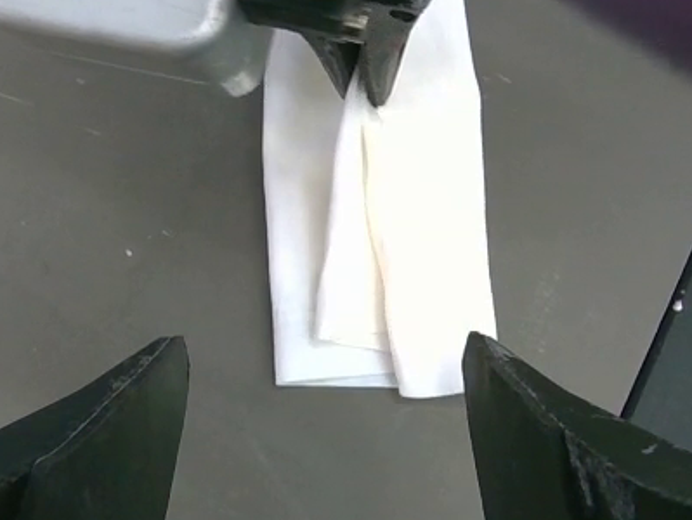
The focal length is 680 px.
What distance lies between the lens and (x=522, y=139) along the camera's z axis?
28.2 centimetres

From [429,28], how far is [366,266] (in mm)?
109

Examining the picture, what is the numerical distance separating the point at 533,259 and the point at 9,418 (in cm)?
20.5

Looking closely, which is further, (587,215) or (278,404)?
(587,215)

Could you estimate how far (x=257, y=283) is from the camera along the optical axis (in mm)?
258

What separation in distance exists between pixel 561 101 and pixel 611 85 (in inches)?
0.94

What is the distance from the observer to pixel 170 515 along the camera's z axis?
23.3 cm

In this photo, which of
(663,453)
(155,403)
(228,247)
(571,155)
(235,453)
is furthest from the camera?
(571,155)

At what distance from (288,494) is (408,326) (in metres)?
0.075

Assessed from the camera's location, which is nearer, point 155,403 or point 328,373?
point 155,403

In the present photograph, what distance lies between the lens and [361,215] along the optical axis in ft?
0.876

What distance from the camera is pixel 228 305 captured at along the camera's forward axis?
0.254m

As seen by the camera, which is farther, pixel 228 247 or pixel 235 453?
pixel 228 247

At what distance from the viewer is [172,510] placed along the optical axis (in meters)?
0.233

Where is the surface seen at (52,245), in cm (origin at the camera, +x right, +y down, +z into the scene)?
(-11.3, -0.6, 25.6)

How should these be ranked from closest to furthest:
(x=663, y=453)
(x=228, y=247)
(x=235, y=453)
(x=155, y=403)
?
(x=663, y=453), (x=155, y=403), (x=235, y=453), (x=228, y=247)

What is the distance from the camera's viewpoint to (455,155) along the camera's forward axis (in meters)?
0.277

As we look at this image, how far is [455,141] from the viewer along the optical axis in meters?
0.279

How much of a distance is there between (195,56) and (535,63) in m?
0.231

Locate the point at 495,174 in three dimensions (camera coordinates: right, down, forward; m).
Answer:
(0.060, -0.035, 0.277)

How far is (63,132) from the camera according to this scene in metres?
0.269

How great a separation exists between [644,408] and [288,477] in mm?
133

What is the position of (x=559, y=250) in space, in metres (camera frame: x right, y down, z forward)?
(0.083, -0.004, 0.269)
